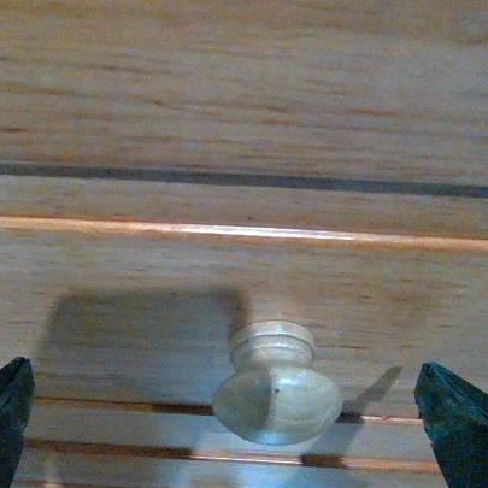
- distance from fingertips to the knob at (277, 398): 0.7 inches.
